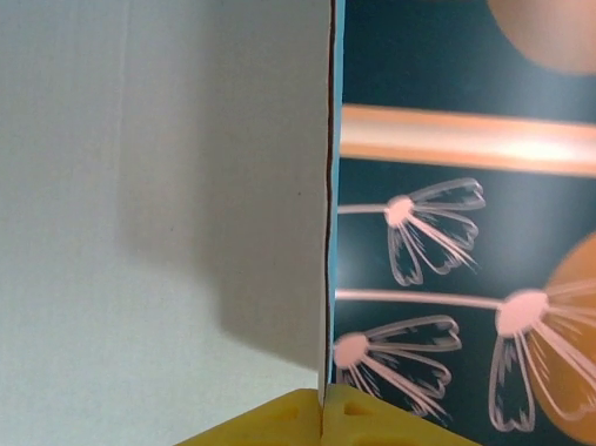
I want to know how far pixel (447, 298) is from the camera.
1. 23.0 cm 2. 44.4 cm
2

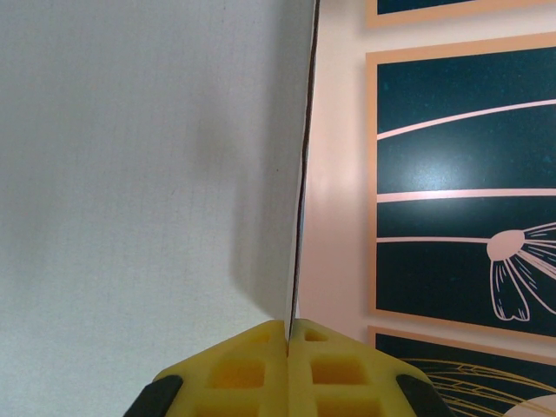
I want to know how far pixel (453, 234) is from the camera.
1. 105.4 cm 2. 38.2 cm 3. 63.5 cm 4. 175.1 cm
2

